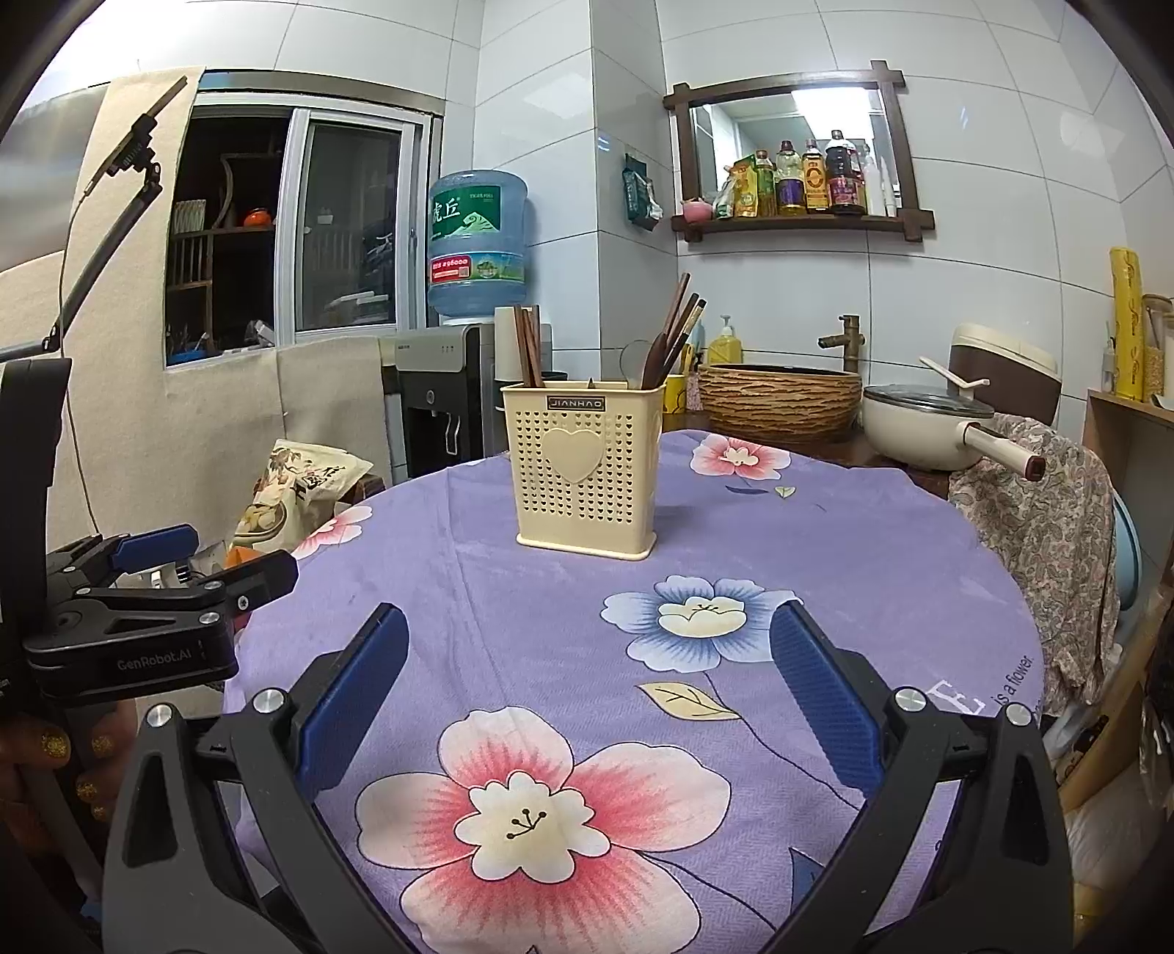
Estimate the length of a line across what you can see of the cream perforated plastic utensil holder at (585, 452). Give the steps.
Physical size ≈ 13.4 cm
Opposite edges: (511, 466), (656, 472)
Size in the image = sqrt((656 - 511)^2 + (472 - 466)^2) = 145 px
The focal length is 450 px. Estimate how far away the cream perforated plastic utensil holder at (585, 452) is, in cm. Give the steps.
Distance = focal length * physical size / size in the image = 450 * 13.4 / 145 = 41.6 cm
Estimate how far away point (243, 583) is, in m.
0.128
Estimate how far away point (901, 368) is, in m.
0.948
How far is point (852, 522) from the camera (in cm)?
43.9
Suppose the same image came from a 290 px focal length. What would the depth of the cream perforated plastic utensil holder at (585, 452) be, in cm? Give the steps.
Distance = focal length * physical size / size in the image = 290 * 13.4 / 145 = 26.8 cm
